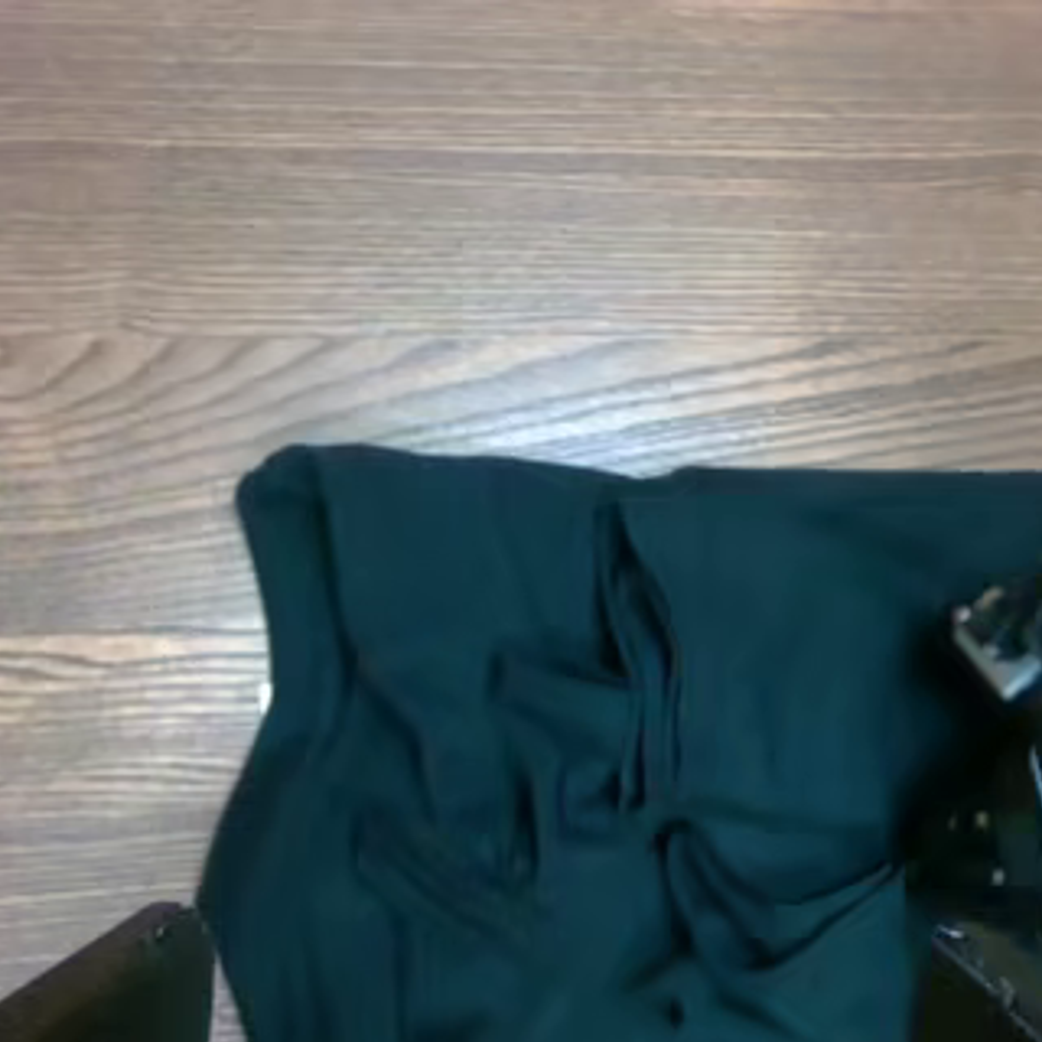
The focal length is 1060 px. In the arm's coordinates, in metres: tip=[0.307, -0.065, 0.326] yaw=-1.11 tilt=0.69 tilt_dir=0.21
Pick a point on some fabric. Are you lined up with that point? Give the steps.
Fabric: at (620, 721)
Where the gripper would land, going straight down: (394, 848)
Offset right in the image ≈ 0.088 m
Offset up in the image ≈ 0.051 m
Image right, in the arm's axes = (cos(yaw), sin(yaw)) = (cos(-1.11), sin(-1.11)) = (0.445, -0.896)
Image up, in the arm's axes = (-sin(yaw), cos(yaw)) = (0.896, 0.445)
Move = offset right × image right + offset up × image up = 0.088 × (0.445, -0.896) + 0.051 × (0.896, 0.445) = (0.085, -0.056) m
Target = tip + move = (0.307, -0.065) + (0.085, -0.056) = (0.392, -0.121) m
Distance to move = √(0.085² + (-0.056)²) = 0.102 m
Lined up (within 0.02 m)? 0.102 ≥ 0.02, so no
